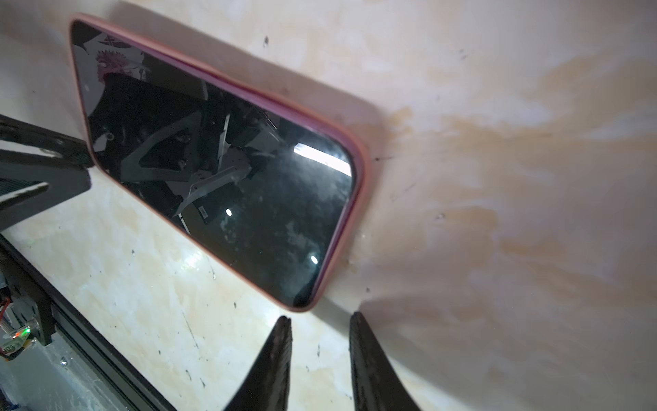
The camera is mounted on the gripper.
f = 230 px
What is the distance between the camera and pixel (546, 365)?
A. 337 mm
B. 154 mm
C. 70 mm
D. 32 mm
C

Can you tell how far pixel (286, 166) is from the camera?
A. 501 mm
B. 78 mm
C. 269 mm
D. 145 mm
B

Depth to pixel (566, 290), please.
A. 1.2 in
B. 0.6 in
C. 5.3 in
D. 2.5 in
D

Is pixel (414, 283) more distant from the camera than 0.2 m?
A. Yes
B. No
B

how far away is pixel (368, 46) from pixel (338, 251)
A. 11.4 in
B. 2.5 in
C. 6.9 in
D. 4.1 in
B

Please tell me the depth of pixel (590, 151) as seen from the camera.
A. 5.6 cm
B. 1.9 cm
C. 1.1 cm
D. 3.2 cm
A

